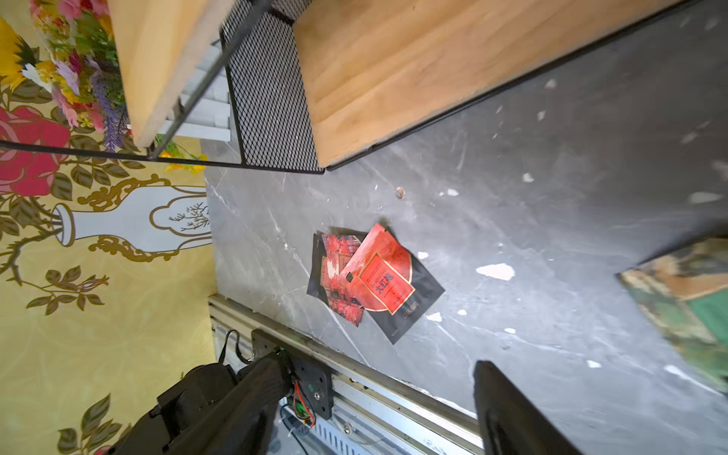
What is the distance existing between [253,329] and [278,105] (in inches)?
14.88

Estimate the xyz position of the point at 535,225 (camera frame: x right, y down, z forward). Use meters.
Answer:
(0.112, -0.002, 0.176)

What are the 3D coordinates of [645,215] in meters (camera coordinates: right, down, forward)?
(0.153, -0.007, 0.143)

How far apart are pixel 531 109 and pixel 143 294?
670 mm

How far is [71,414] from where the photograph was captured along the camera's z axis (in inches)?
16.93

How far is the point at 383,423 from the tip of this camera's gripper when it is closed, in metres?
0.256

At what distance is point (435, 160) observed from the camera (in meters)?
0.215

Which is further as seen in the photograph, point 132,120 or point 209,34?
point 132,120

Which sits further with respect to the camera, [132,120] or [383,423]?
[383,423]

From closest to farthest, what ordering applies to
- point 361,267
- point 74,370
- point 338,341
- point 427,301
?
point 427,301 → point 361,267 → point 338,341 → point 74,370

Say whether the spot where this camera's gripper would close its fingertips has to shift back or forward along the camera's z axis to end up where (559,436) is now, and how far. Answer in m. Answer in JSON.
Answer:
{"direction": "back", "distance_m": 0.033}

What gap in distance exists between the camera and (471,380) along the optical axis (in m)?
0.220

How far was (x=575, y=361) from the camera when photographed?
172mm

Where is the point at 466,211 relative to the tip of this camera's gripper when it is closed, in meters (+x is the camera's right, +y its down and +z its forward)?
(0.075, -0.063, 0.109)

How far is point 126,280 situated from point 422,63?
2.002ft

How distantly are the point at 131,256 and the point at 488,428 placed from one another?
0.634 meters

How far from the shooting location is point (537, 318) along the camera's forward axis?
18.2cm

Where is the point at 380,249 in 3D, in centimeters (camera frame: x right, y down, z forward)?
(1.0, 2.0, 26.3)

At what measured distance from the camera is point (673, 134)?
5.21 inches

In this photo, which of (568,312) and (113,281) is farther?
(113,281)

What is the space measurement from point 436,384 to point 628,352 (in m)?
0.145

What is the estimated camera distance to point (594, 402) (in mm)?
168

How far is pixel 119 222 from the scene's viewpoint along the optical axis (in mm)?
467

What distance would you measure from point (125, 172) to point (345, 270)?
1.571 feet

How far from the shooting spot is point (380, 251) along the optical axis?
0.263 metres

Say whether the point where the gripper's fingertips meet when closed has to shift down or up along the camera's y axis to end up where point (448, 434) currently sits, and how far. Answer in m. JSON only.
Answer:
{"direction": "down", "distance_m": 0.131}

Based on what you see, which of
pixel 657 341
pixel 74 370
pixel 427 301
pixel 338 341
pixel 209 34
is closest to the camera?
pixel 209 34
